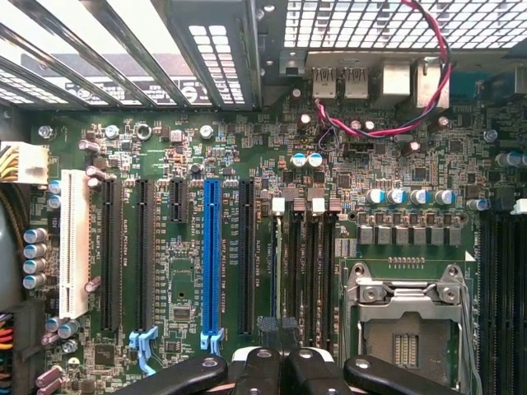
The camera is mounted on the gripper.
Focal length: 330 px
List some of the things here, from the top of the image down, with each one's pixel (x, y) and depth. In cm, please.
1. silver capacitor: [91, 147], 19.3 cm
2. silver capacitor: [92, 171], 18.9 cm
3. black RAM slot: [145, 189], 19.1 cm
4. black RAM slot: [246, 191], 19.1 cm
5. black RAM slot: [178, 195], 19.1 cm
6. white PCI slot: [75, 206], 18.8 cm
7. green computer motherboard: [214, 214], 18.8 cm
8. black RAM slot: [111, 215], 19.1 cm
9. silver capacitor: [34, 235], 19.2 cm
10. silver capacitor: [37, 250], 19.3 cm
11. black RAM slot: [488, 262], 19.0 cm
12. black RAM slot: [294, 263], 19.5 cm
13. silver capacitor: [30, 267], 19.1 cm
14. black RAM slot: [328, 270], 19.4 cm
15. black expansion slot: [311, 277], 19.4 cm
16. silver capacitor: [32, 281], 19.1 cm
17. silver capacitor: [91, 286], 18.8 cm
18. blue expansion slot: [211, 329], 18.9 cm
19. silver capacitor: [68, 329], 19.1 cm

